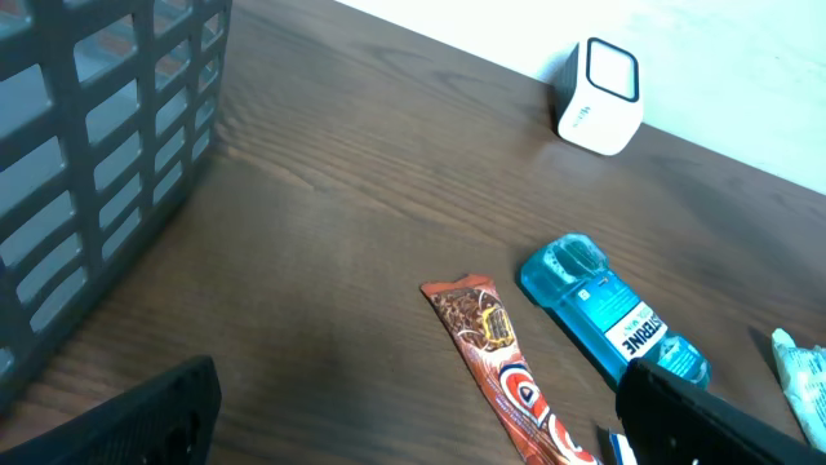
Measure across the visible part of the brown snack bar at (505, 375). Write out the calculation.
Real size: about 3.1 cm
Endpoints: (481, 390), (526, 364)
Apparent size = sqrt((526 - 481)^2 + (390 - 364)^2) = 52 px
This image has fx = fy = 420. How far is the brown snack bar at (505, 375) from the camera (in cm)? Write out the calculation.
Depth = focal length * real size / apparent size = 420 * 3.1 / 52 = 25.0 cm
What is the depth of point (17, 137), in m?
0.104
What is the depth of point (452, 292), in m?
0.274
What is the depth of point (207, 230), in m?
0.256
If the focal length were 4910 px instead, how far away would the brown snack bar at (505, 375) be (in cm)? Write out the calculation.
Depth = focal length * real size / apparent size = 4910 * 3.1 / 52 = 292.7 cm
